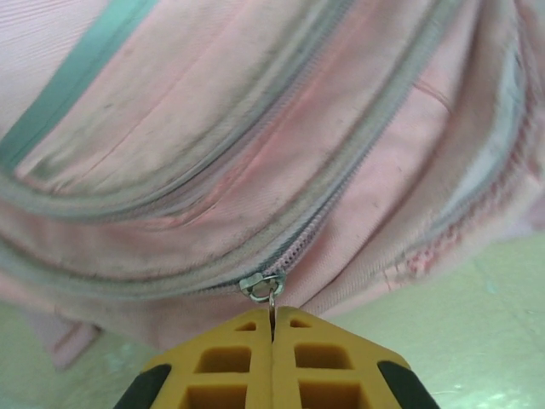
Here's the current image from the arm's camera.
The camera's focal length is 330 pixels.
What's the depth to the spot at pixel (x=425, y=331) (cm)? Leave out the unit. -> 17.6
what depth is the spot at pixel (x=414, y=356) at
Give it in cm. Leave out the unit. -> 17.2
Work out how much farther the spot at pixel (x=493, y=346) lies from the camera than the spot at pixel (x=375, y=394) does. Give it in cm. Leave out the unit. -> 12.0
